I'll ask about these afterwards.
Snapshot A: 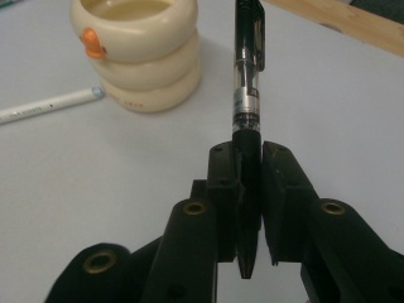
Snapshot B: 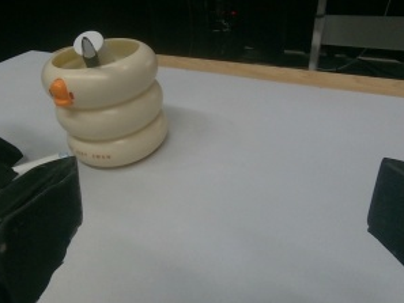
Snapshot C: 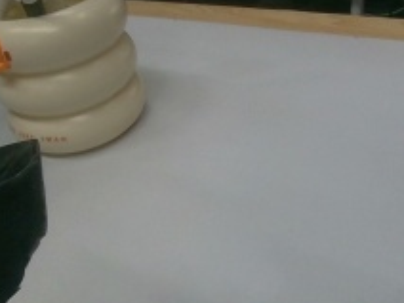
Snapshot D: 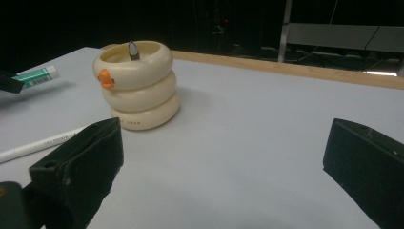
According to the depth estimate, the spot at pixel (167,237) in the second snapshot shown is 217 mm from the camera.
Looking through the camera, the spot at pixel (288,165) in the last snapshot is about 223 mm away.
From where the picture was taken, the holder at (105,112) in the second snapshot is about 246 mm away.
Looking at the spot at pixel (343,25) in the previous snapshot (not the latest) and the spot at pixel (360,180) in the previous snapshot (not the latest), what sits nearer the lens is the spot at pixel (360,180) in the previous snapshot (not the latest).
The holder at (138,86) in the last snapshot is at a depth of 247 mm.
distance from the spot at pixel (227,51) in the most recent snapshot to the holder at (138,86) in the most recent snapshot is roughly 1911 mm
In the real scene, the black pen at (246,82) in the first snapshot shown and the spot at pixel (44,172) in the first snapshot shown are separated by 215 mm, point to point.
